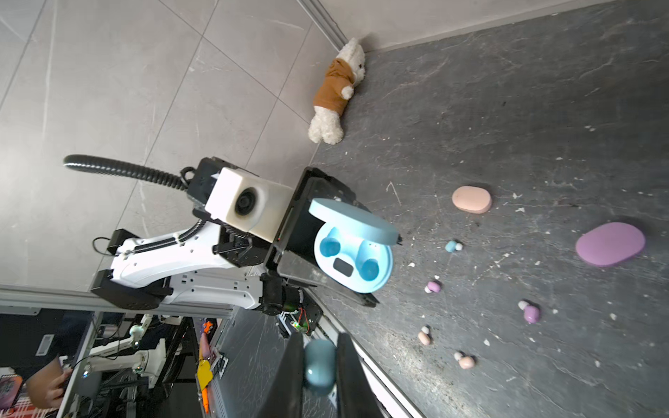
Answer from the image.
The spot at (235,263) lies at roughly 12.7 inches from the camera.
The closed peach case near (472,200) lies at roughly 16.9 inches from the camera.
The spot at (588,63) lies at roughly 16.1 inches from the camera.
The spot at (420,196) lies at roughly 20.6 inches from the camera.
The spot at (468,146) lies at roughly 19.4 inches from the camera.
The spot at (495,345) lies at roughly 14.5 inches from the camera.
